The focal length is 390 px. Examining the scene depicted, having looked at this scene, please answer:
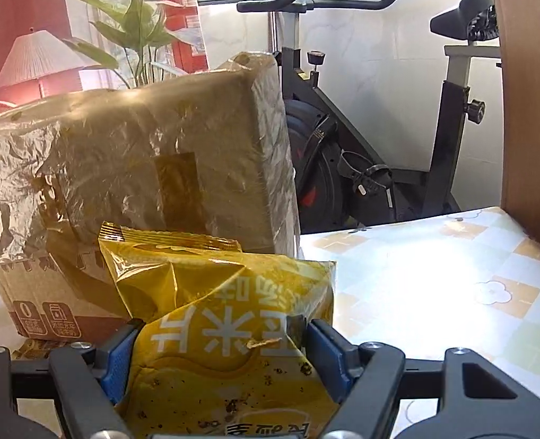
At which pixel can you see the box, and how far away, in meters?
[128, 177], 0.260 meters

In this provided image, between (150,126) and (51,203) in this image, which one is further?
(51,203)

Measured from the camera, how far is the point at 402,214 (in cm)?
103.4

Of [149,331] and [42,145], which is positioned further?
[42,145]

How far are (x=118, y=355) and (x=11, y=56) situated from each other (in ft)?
3.181

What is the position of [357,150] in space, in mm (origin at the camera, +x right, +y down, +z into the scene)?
(253, -198, 1114)

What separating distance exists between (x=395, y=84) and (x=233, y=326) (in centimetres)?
129.5

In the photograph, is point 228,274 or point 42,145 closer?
point 228,274

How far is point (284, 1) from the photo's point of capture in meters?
0.850

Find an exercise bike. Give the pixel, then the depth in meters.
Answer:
(447,136), 0.859 meters

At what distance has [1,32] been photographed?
0.716 meters

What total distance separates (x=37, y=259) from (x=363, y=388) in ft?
1.036

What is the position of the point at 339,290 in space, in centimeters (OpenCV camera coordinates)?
(6.8, 6.8, 37.7)

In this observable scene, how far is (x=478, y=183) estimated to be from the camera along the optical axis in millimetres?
1103

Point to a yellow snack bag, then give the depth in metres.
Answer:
[228, 304], 0.112 metres

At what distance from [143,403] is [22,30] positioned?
1000 mm

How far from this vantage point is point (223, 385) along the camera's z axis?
4.14 inches

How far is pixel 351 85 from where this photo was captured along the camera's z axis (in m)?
1.378

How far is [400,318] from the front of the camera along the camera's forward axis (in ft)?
1.054

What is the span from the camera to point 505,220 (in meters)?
0.456
